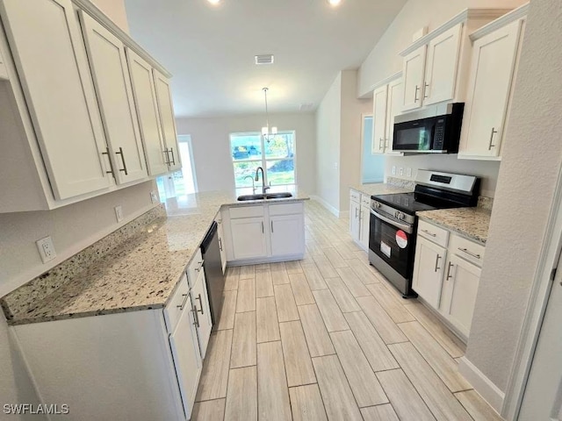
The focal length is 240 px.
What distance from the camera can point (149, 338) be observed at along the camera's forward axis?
1128 millimetres

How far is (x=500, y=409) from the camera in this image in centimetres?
140

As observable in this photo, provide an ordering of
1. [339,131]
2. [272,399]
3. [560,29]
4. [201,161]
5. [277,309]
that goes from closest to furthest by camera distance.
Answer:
[560,29], [272,399], [277,309], [339,131], [201,161]

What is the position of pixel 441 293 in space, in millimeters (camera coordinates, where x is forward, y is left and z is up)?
(2004, -1329, -688)

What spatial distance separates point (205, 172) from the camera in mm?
6918

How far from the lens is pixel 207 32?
10.7ft

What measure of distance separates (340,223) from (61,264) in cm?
437

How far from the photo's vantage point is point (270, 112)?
21.6 ft

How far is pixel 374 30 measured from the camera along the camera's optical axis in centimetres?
358

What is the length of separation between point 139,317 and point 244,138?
6.40 meters

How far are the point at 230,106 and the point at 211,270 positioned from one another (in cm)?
486

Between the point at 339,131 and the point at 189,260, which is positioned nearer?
the point at 189,260

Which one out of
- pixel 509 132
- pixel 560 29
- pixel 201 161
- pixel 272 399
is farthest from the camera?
pixel 201 161

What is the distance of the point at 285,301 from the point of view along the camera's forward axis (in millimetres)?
2541

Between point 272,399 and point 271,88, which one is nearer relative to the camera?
point 272,399

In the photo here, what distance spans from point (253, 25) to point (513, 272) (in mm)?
3782

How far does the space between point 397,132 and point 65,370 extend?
339cm

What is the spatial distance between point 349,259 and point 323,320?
1.32 metres

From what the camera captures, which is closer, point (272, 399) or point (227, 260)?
point (272, 399)

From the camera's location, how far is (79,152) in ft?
3.74

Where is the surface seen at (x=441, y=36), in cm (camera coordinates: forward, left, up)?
(215, -143, 155)

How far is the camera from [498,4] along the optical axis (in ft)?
6.59

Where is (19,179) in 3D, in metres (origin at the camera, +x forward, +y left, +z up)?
(0.94, 1.01, 0.12)
